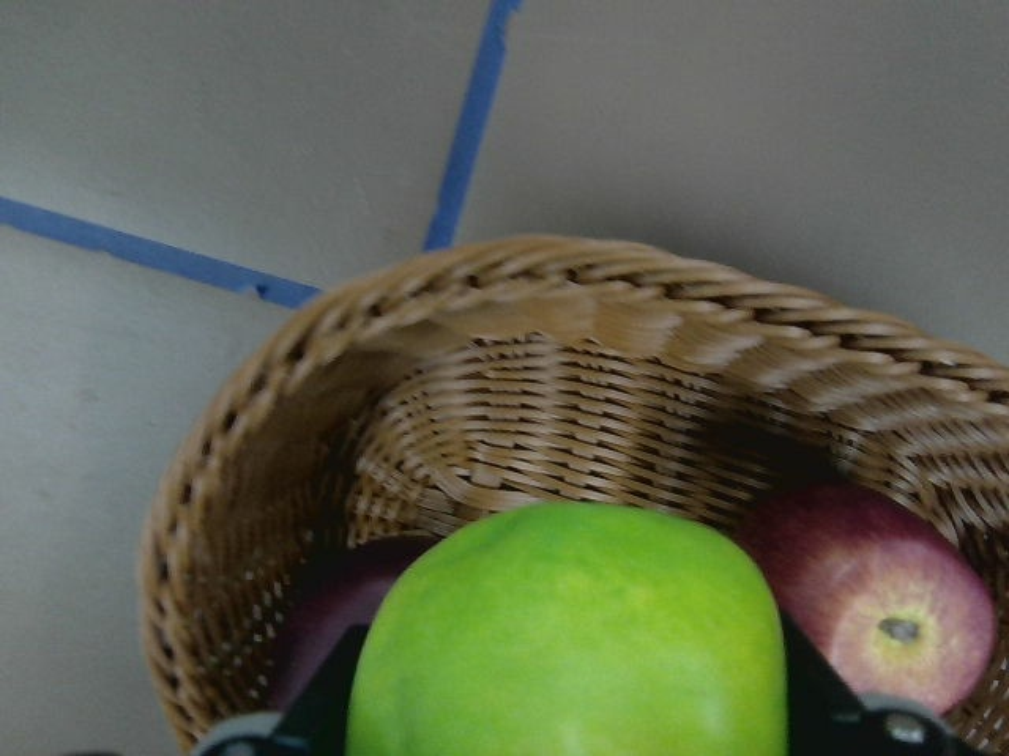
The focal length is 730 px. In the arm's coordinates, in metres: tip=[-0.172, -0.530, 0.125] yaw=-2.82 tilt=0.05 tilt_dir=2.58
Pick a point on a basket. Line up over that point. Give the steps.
Basket: at (464, 385)
Going straight down, the gripper lands at: (561, 641)
Offset right in the picture ≈ -0.024 m
Offset up in the picture ≈ 0.040 m
Picture right, in the arm's axes = (cos(yaw), sin(yaw)) = (cos(-2.82), sin(-2.82)) = (-0.949, -0.316)
Picture up, in the arm's axes = (-sin(yaw), cos(yaw)) = (0.316, -0.949)
Move = offset right × picture right + offset up × picture up = -0.024 × (-0.949, -0.316) + 0.040 × (0.316, -0.949) = (0.035, -0.030) m
Goal = tip + move = (-0.172, -0.530) + (0.035, -0.030) = (-0.137, -0.560) m
Length of the move = √(0.035² + (-0.030)²) = 0.046 m
Lined up before the move (within 0.02 m)? 0.046 ≥ 0.02, so no
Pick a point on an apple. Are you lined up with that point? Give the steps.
Apple: at (877, 589)
Going straight down, the gripper lands at: (561, 641)
Offset right in the picture ≈ 0.101 m
Offset up in the picture ≈ -0.018 m (measured parallel to the ground, though from here the point appears above the landing spot)
Picture right, in the arm's axes = (cos(yaw), sin(yaw)) = (cos(-2.82), sin(-2.82)) = (-0.949, -0.316)
Picture up, in the arm's axes = (-sin(yaw), cos(yaw)) = (0.316, -0.949)
Move = offset right × picture right + offset up × picture up = 0.101 × (-0.949, -0.316) + (-0.018) × (0.316, -0.949) = (-0.102, -0.015) m
Goal = tip + move = (-0.172, -0.530) + (-0.102, -0.015) = (-0.274, -0.545) m
Length of the move = √((-0.102)² + (-0.015)²) = 0.103 m
Lined up (within 0.02 m)? 0.103 ≥ 0.02, so no
